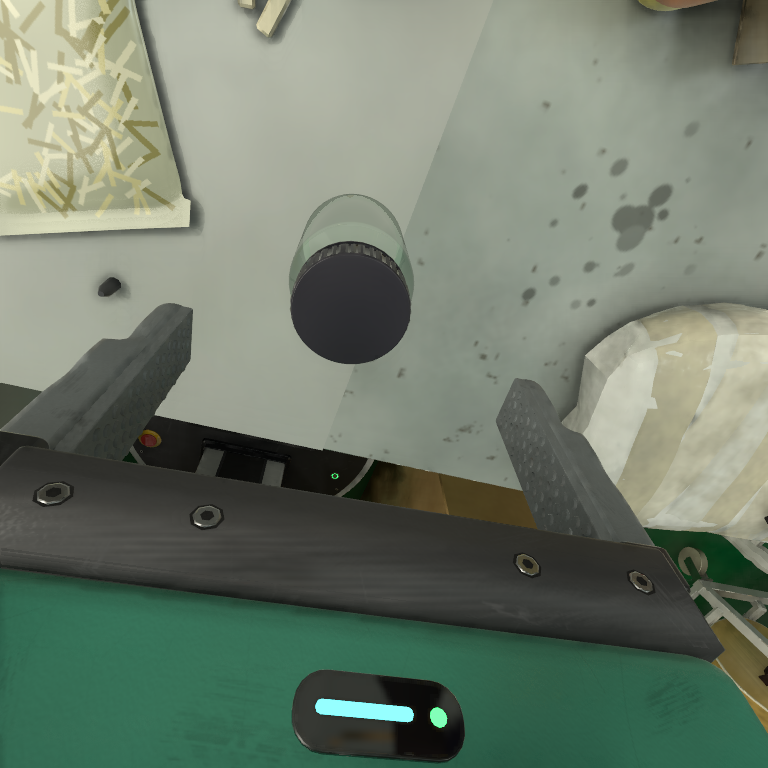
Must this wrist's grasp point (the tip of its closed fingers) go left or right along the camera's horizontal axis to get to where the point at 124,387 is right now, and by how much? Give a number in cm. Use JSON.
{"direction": "left", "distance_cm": 5.0}

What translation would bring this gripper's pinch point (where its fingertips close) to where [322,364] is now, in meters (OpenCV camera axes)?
(-0.039, -0.010, 0.207)

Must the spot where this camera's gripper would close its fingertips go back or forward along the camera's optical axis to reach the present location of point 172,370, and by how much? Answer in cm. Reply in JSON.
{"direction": "back", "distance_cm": 2.3}

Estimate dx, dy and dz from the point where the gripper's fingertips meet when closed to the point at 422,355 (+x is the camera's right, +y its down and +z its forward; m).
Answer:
(0.040, -0.017, 0.208)

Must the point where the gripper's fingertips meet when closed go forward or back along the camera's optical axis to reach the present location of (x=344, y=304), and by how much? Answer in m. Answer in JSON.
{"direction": "forward", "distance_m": 0.058}

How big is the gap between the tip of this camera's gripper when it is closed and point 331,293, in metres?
0.068

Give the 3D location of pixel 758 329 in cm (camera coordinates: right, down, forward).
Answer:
(25.4, -3.7, 31.9)

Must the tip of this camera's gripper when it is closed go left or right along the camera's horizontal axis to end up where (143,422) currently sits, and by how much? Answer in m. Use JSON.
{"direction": "left", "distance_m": 0.055}

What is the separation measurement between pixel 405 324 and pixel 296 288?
54mm

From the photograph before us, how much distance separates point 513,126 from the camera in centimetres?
29.0

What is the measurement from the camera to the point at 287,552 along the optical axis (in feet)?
0.219

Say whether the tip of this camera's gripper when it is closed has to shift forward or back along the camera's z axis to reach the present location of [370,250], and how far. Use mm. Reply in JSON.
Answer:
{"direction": "forward", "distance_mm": 55}

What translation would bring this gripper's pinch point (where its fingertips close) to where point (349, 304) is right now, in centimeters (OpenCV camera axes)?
(-0.7, -3.2, 5.8)

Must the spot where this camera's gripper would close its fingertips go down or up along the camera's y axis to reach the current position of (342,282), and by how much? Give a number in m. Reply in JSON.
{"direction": "up", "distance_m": 0.041}

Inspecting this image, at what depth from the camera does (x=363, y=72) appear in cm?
27.1

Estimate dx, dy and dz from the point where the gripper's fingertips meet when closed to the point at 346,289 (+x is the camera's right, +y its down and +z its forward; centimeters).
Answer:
(-0.8, -3.9, 5.4)

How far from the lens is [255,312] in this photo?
346mm

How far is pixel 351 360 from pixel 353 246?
56 millimetres

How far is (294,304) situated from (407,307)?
53 mm

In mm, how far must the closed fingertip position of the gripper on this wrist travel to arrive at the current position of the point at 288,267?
190
